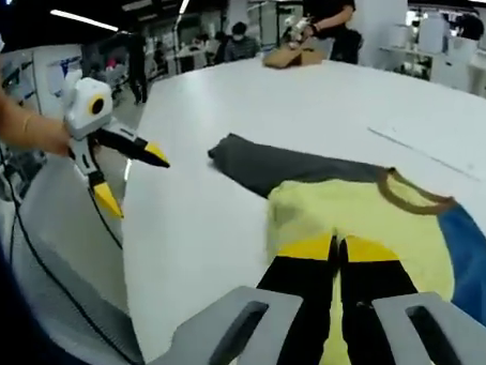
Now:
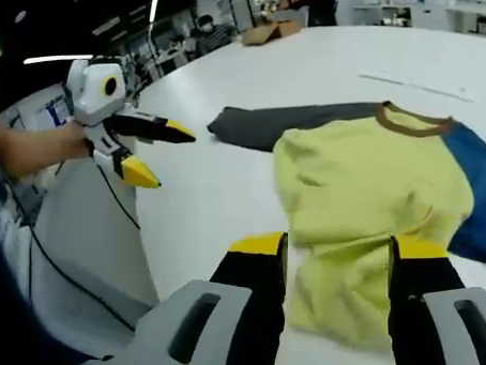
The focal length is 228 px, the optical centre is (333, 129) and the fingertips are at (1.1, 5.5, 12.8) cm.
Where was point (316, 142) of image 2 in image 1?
[312, 200]
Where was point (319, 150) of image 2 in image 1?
[314, 209]
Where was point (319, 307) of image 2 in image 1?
out of view
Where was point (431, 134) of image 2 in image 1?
[429, 212]
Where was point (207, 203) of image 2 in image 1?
[191, 238]
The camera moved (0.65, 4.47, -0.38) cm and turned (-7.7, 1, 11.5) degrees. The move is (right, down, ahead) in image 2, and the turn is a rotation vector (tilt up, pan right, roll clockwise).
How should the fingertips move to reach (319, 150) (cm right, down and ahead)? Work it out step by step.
Match in image 1: (314, 209)
Lens distortion: too large to triangulate
Depth by eye: about 31.8 cm
Right of the camera = (x - centre x) * depth / focal length = (319 - 333) * 31.8 / 228 = -2.0 cm
Down from the camera = (y - centre y) * depth / focal length = (150 - 129) * 31.8 / 228 = 2.9 cm
Offset = (right, down, depth) - fingertips = (-2.0, 2.9, 31.8) - (1.1, 5.5, 12.8) = (-3.1, -2.6, 19.0) cm
Between the fingers? no
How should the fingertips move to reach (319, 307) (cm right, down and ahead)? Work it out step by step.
Match in image 1: out of view, so can't triangulate
Depth by eye: about 12.8 cm
Right of the camera: about -1.0 cm
Down from the camera: about 12.9 cm
Offset = (right, down, depth) - fingertips = (-1.0, 12.9, 12.8) - (1.1, 5.5, 12.8) = (-2.1, 7.4, 0.0) cm
Between the fingers? no
